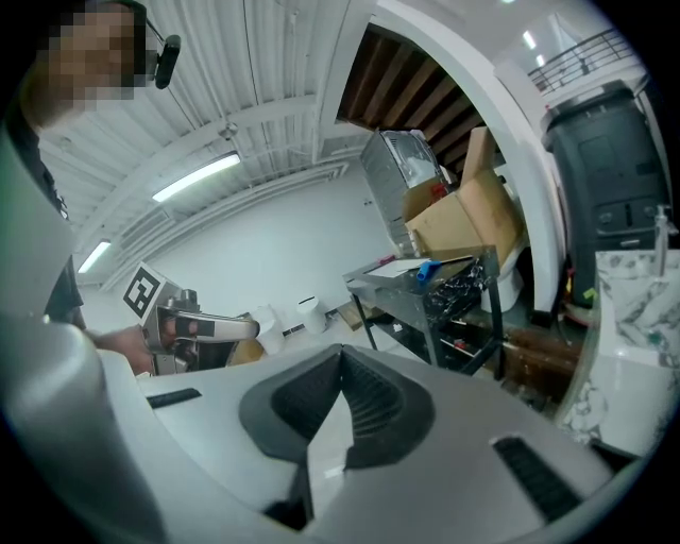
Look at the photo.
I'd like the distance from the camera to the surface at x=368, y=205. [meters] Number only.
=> 3.17
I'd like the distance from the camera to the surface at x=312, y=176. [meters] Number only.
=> 2.65
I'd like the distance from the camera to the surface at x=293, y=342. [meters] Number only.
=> 2.40
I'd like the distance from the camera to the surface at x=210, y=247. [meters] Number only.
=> 2.44
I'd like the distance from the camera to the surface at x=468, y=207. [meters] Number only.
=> 0.59
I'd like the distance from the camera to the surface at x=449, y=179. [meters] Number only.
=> 2.12
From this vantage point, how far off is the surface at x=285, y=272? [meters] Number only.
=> 2.74
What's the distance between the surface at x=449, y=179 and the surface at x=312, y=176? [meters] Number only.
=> 2.35
